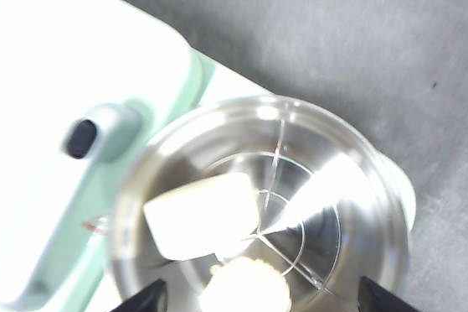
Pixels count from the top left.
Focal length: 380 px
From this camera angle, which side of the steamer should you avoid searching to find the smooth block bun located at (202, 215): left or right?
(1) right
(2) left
(1)
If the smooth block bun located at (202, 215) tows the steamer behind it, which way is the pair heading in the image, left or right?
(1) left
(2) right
(1)
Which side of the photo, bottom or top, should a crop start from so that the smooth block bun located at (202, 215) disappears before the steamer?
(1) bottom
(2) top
(1)
